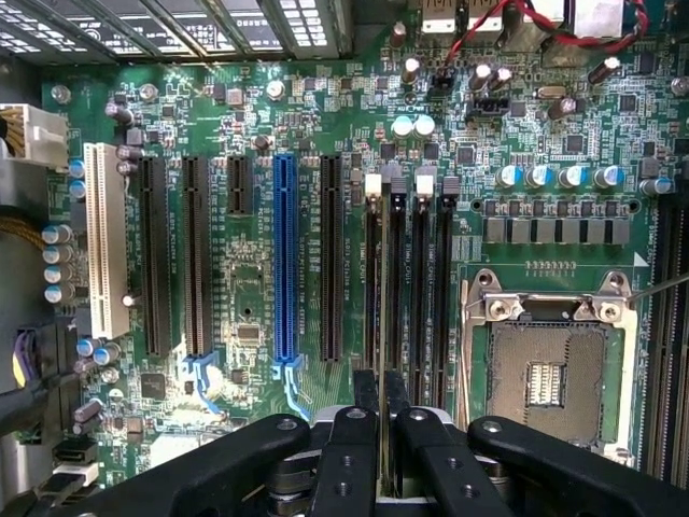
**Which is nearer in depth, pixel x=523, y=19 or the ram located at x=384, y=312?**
pixel x=523, y=19

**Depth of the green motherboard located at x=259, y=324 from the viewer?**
~19.6 cm

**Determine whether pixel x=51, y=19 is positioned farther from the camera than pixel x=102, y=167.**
no

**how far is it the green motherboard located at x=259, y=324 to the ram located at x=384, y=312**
~5.8 cm

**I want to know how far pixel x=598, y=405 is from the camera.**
~18.7 cm

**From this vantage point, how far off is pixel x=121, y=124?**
~19.1 cm

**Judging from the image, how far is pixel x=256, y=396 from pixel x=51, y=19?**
~17.1 cm

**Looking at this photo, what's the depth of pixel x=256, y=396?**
~19.9 cm

